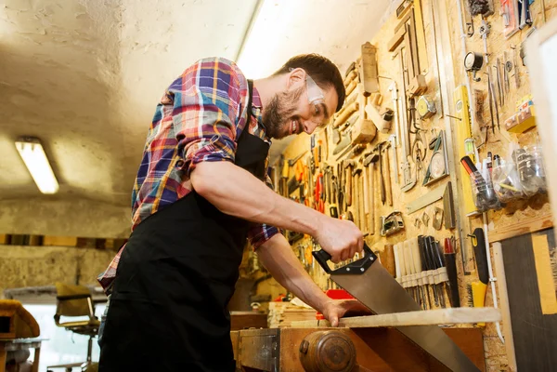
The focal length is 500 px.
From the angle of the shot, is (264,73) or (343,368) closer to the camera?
(343,368)

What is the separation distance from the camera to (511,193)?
215 centimetres

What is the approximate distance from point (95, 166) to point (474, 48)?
19.2 ft

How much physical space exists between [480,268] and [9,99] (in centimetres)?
483

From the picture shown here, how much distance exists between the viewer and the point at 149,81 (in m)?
4.73

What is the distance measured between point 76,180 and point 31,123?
2.31m

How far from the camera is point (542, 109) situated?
0.70 m

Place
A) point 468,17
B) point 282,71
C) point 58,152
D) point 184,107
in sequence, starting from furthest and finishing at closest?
point 58,152, point 468,17, point 282,71, point 184,107

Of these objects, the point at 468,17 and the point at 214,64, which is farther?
the point at 468,17

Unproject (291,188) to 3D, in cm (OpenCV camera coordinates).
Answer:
(14, 3, 543)

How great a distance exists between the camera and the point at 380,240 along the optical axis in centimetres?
347

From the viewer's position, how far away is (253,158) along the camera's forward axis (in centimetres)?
176

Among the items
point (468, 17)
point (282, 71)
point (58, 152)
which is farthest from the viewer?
point (58, 152)

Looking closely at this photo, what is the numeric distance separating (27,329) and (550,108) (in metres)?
5.16

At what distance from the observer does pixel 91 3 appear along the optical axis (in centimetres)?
364

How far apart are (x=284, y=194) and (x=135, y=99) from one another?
1.92m

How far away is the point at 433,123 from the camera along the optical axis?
115 inches

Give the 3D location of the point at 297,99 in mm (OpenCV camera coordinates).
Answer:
(78, -358, 2076)

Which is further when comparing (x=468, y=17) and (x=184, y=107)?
(x=468, y=17)

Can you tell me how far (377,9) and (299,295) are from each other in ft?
7.51

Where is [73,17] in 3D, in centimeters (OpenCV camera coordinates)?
(-154, -127, 380)

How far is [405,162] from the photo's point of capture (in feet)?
10.3

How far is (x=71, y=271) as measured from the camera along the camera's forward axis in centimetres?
906
